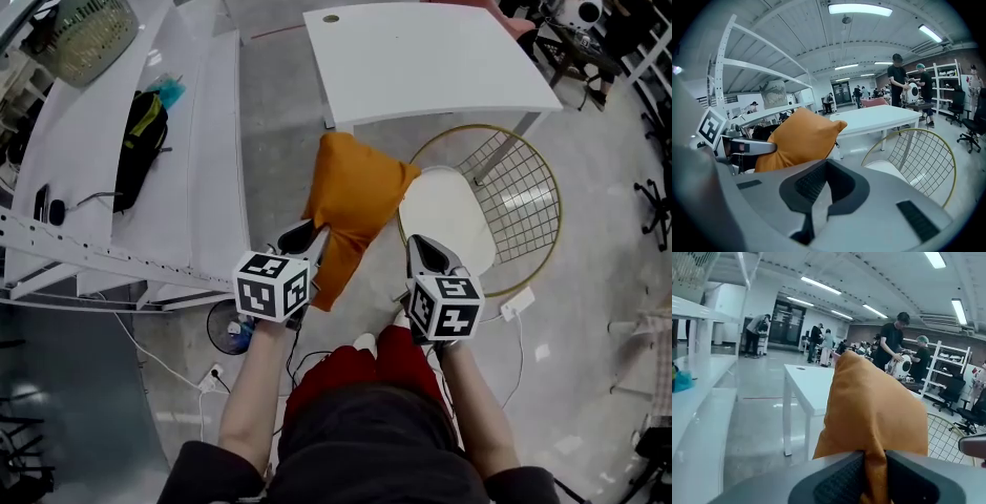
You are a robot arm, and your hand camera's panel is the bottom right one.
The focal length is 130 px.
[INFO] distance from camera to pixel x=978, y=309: 1.60 m
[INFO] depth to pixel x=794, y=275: 3.62 m
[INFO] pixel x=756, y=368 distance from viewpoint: 3.26 m
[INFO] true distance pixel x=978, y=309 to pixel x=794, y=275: 5.19 m
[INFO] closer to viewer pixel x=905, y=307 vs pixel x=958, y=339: pixel x=958, y=339
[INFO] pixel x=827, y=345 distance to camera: 4.98 m
